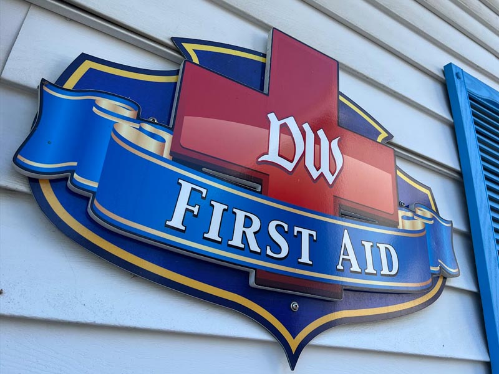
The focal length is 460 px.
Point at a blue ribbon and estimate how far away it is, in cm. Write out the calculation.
Position in the image: (160, 180)
Edge pixels: (29, 136), (456, 273)
Size in the image = √((456 - 29)² + (273 - 136)²) = 448 px
Actual size ≈ 72.0 cm
Distance = focal length · actual size / size in the image = 460 · 72.0 / 448 = 73.9 cm
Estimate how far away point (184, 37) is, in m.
0.878
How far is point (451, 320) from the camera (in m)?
1.007
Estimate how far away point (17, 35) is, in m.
0.725
